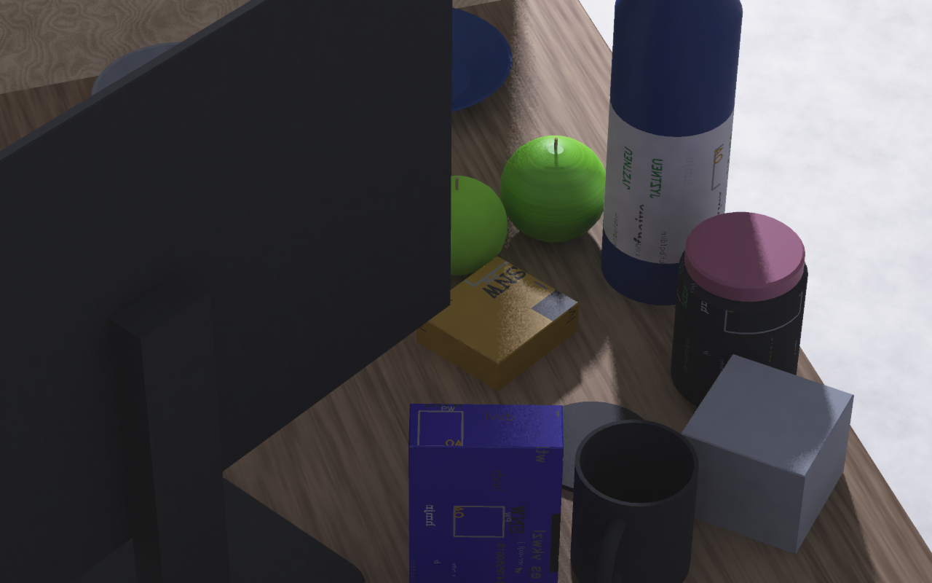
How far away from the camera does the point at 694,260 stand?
72.98 inches

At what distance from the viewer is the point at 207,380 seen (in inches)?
63.89

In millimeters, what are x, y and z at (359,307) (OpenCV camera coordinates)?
(-69, 11, 1765)

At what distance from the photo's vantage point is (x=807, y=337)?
129.53 inches

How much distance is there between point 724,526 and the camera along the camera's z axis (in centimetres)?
183.1

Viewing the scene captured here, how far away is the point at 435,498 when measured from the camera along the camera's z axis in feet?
5.531

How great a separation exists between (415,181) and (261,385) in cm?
16.4

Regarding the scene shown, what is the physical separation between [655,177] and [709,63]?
0.333 feet

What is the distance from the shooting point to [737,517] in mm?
1819

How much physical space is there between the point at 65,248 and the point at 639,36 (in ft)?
1.674

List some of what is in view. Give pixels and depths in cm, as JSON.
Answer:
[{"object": "jar", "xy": [737, 299], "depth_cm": 184.2}]

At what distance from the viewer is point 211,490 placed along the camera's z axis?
167.9 cm

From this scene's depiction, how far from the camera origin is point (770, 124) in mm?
3606

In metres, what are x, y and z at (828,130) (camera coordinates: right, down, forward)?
(0.476, -0.211, 3.599)

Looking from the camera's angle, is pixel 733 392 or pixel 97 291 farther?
pixel 733 392

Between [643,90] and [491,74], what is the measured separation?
32.5cm

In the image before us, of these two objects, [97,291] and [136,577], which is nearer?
[97,291]
